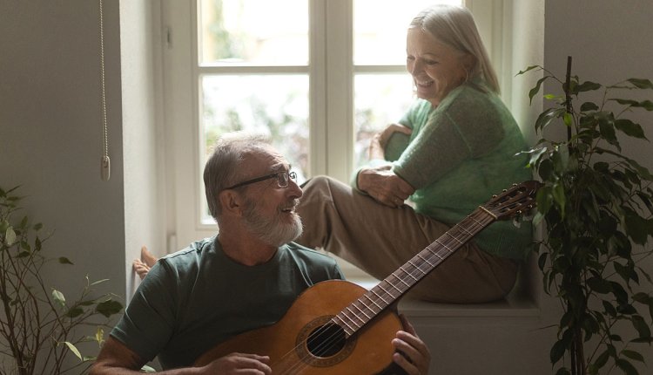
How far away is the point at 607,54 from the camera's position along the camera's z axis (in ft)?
7.87

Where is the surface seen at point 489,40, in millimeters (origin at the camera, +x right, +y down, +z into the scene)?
(547, -491, 2871)

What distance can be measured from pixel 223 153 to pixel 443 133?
2.37ft

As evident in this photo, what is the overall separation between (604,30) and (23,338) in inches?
71.8

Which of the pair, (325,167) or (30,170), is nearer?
(30,170)

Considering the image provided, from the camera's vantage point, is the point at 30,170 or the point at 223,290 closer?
the point at 223,290

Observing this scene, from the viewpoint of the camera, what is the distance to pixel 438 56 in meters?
2.59

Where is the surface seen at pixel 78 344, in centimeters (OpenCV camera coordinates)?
(-73, 46, 252)

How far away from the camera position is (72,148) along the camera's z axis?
8.06 ft

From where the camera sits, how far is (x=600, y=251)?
2205mm

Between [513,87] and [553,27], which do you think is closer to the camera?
[553,27]

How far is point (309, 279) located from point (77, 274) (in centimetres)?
80

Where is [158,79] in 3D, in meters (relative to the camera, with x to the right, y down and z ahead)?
(-0.57, -0.36, 2.89)

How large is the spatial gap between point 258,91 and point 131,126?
0.56 meters

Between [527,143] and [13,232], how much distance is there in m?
1.50

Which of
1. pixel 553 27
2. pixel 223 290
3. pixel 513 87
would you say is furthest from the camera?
pixel 513 87

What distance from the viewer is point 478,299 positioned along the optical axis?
257 centimetres

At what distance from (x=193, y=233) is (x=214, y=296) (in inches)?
40.4

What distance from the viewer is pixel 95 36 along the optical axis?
7.93 feet

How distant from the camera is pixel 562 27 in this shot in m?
2.39

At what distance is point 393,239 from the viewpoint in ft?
8.45

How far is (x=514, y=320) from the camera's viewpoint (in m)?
2.49

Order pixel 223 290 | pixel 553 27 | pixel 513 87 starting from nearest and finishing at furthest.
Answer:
pixel 223 290 < pixel 553 27 < pixel 513 87
